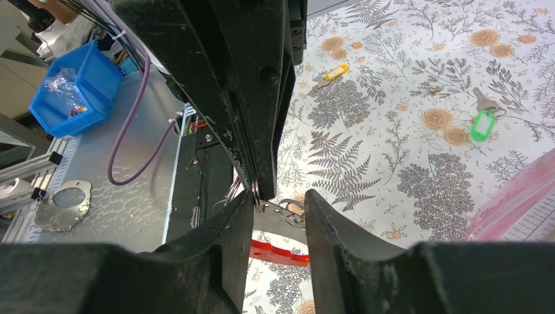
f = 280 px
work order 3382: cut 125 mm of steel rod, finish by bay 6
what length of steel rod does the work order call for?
it calls for 125 mm of steel rod.
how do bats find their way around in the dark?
most of them use echolocation, making calls and listening for the echoes.
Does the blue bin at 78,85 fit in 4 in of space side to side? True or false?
false
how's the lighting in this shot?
bright and fairly even
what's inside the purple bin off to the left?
the bin is blue, with a clear bag of something in it
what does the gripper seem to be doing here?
it looks like it's picking up a tagged key from the table.
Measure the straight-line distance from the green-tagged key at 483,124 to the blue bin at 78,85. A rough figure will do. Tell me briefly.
The distance from the green-tagged key at 483,124 to the blue bin at 78,85 is 33 in.
